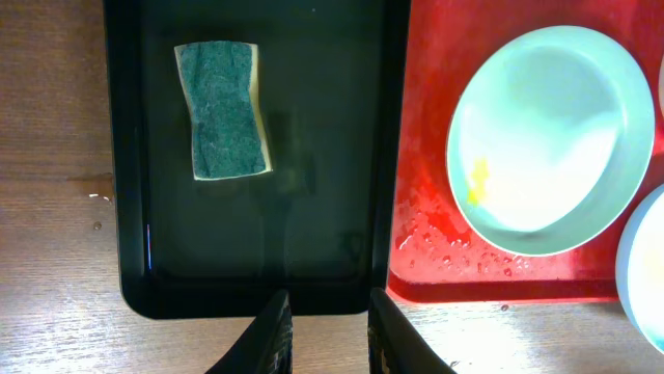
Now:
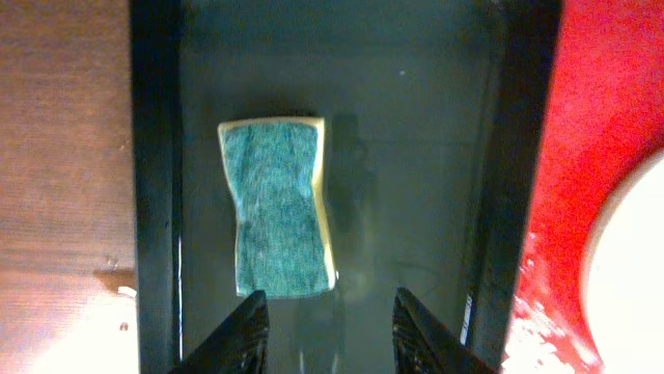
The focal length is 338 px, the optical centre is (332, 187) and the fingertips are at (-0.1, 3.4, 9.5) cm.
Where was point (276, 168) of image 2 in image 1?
[221, 76]
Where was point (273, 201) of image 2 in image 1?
[220, 101]
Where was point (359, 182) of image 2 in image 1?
[288, 108]
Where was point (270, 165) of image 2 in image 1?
[216, 73]
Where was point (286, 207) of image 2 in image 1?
[230, 108]
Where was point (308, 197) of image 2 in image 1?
[247, 102]
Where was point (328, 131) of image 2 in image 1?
[260, 55]
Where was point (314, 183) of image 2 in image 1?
[251, 91]
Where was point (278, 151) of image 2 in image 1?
[222, 63]
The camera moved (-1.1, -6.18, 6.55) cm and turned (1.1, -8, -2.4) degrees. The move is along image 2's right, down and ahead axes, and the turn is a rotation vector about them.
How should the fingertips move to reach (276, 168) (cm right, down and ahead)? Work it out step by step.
In image 1: (221, 76)
Lens distortion: small
With the camera's turn undone = (221, 76) rotated by (-1.1, 8, 2.4) degrees = (276, 83)
Parallax in y = 83 - 168 = -85 px
Pixels from centre = 83 - 187 = -104 px
Depth = (focal length * move down - pixels from centre * move ahead) / parallax = (338 * (-6.18) - (-104) * 6.55) / (-85) = (-2088.84 - (-681.2)) / (-85) = -1407.64 / (-85) = 16.6 cm
Right of the camera = (x - centre x) * depth / focal length = (276 - 332) * 16.6 / 338 = -2.8 cm
Down from the camera = (y - centre y) * depth / focal length = (168 - 187) * 16.6 / 338 = -0.9 cm
From the fingertips = (right, down, depth) - fingertips = (-2.8, -0.9, 16.6) - (-0.1, 3.4, 9.5) = (-2.7, -4.3, 7.1) cm
If I closed now, would that point be between the fingertips? no
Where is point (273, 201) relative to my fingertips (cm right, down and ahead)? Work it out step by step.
In image 1: (220, 101)
Lens distortion: small
With the camera's turn undone = (220, 101) rotated by (-1.1, 8, 2.4) degrees = (274, 107)
Parallax in y = 107 - 201 = -94 px
Pixels from centre = 107 - 187 = -80 px
Depth = (focal length * move down - pixels from centre * move ahead) / parallax = (338 * (-6.18) - (-80) * 6.55) / (-94) = (-2088.84 - (-524)) / (-94) = -1564.84 / (-94) = 16.6 cm
Right of the camera = (x - centre x) * depth / focal length = (273 - 332) * 16.6 / 338 = -2.9 cm
Down from the camera = (y - centre y) * depth / focal length = (201 - 187) * 16.6 / 338 = 0.7 cm
From the fingertips = (right, down, depth) - fingertips = (-2.9, 0.7, 16.6) - (-0.1, 3.4, 9.5) = (-2.8, -2.7, 7.1) cm
If I closed now, would that point be between the fingertips? no
